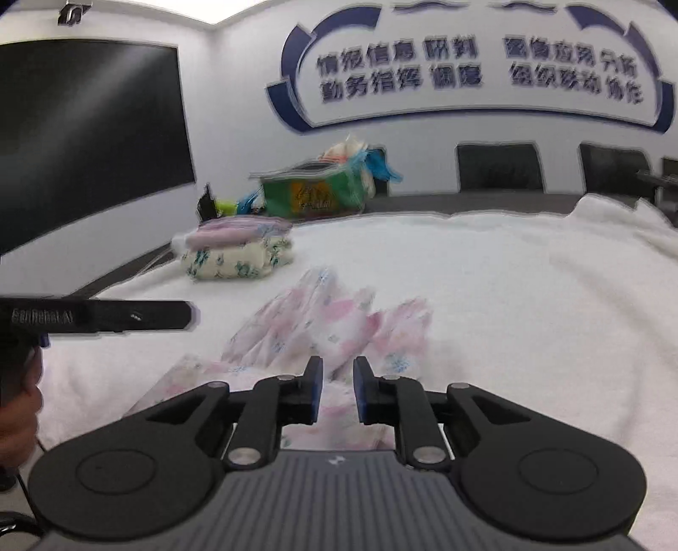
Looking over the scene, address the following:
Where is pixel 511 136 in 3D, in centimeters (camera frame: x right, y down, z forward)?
(139.2, -122.0, 205.3)

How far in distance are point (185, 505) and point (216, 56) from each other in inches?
144.44

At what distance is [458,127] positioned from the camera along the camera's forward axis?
2175 mm

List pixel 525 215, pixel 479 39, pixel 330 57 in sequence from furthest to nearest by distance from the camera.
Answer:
1. pixel 330 57
2. pixel 479 39
3. pixel 525 215

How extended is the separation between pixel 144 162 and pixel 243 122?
1151 mm

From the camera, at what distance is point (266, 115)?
2.607 meters

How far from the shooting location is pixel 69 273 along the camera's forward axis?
57.71 inches

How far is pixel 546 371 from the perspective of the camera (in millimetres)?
181

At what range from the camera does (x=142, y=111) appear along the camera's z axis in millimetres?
1841

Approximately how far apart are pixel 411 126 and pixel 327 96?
0.787 metres

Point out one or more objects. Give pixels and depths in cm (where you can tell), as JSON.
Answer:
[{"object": "green bag", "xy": [313, 193], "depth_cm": 79.5}, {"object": "dark screen", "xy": [85, 126]}, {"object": "pink floral garment", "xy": [321, 321], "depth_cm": 20.3}]

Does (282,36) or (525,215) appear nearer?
(525,215)

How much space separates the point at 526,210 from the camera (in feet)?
2.055

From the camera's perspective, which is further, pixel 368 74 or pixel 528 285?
pixel 368 74

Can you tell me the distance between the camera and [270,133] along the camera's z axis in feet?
8.765

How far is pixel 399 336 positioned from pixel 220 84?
11.270 ft

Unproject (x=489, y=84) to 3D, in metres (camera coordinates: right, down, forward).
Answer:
(1.210, -1.628, 1.927)

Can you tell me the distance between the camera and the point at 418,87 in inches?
83.92
